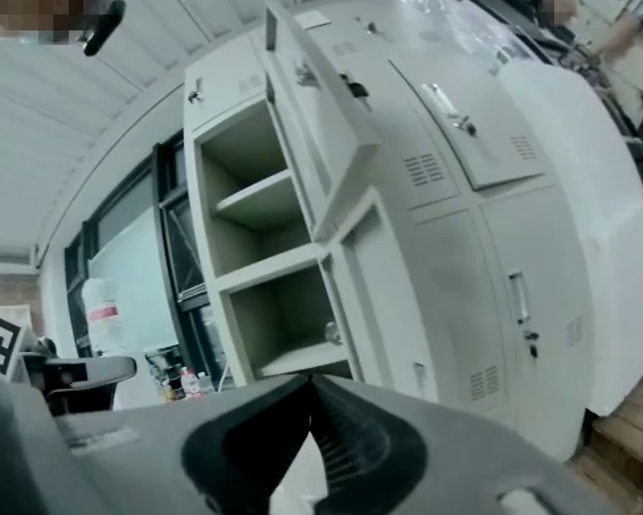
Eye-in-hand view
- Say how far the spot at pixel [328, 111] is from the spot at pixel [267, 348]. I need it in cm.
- 58.4 centimeters
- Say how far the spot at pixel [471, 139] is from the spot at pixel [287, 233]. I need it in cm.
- 67.5 centimeters
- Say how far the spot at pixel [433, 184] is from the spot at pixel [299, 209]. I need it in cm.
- 46.0 centimeters
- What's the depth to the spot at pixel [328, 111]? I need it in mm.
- 201 millimeters
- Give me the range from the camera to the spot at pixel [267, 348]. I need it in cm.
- 54.9 centimeters
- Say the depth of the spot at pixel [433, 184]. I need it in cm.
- 36.6 centimeters
